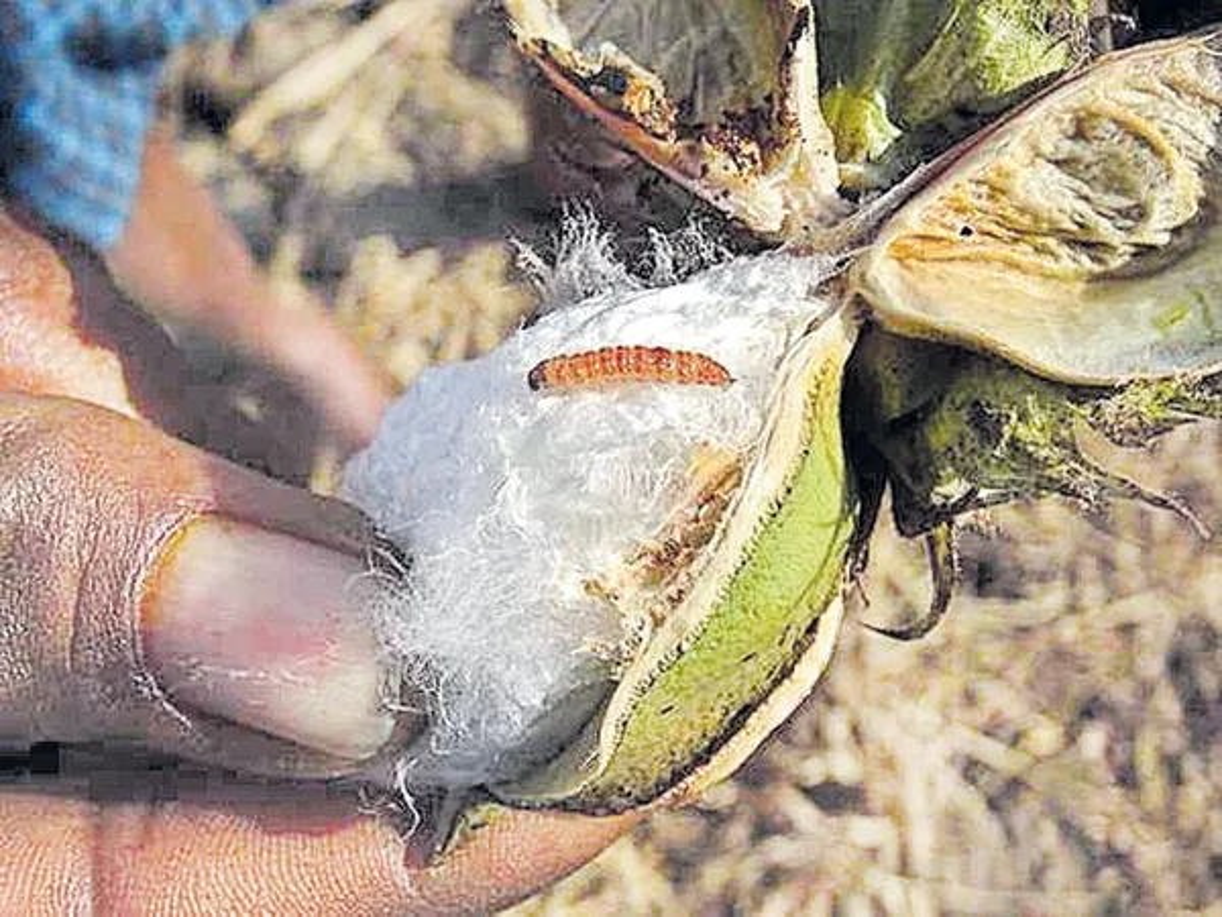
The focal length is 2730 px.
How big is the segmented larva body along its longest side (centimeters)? 1.2
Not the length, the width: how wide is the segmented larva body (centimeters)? 0.2
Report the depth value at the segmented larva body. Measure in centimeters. 17.5
